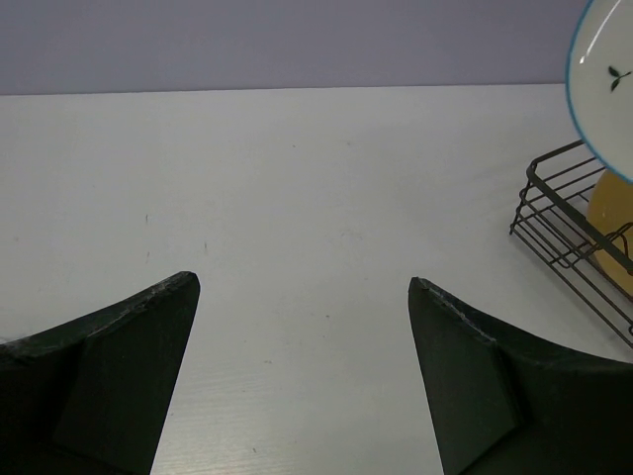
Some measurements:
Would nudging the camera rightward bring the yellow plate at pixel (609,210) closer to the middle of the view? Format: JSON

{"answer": "yes"}

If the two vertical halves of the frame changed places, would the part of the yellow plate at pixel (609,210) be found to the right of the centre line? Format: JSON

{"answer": "no"}

